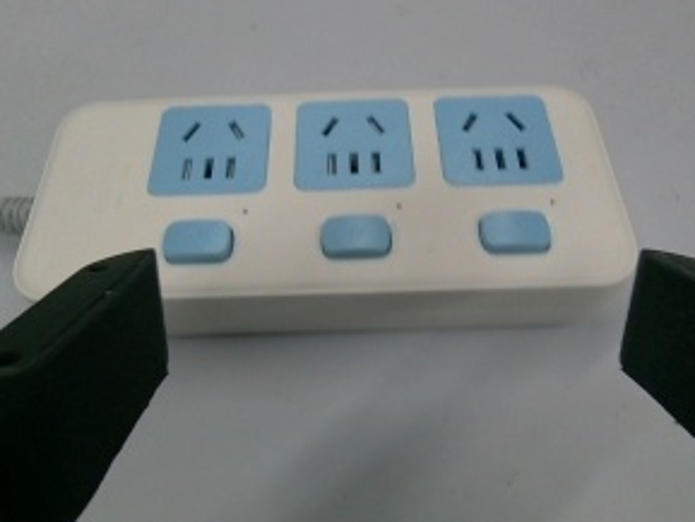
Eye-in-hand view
the power strip overall length = 6.5 in.
object width the power strip = 2.9 in.
the power strip camera depth = 5.7 in.
